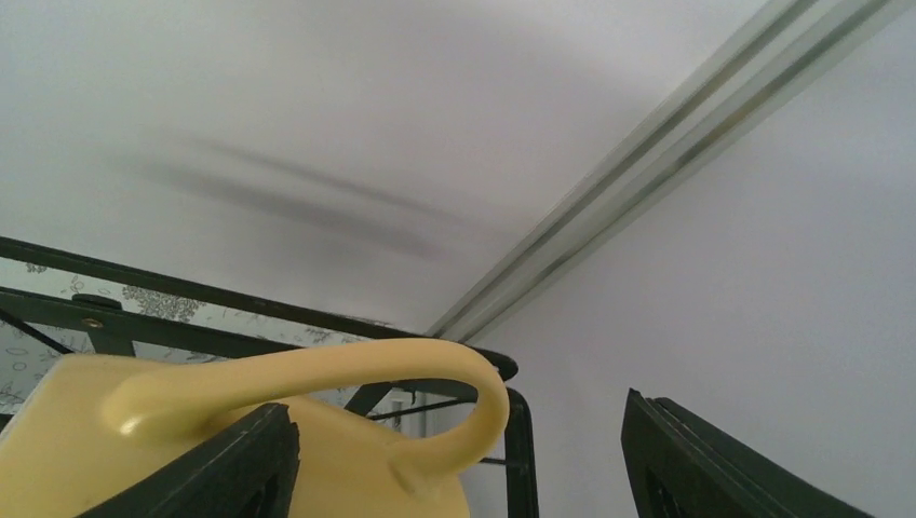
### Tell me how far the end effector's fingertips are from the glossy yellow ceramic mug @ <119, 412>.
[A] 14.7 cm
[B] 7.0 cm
B

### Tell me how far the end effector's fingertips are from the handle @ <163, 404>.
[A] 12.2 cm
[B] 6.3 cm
B

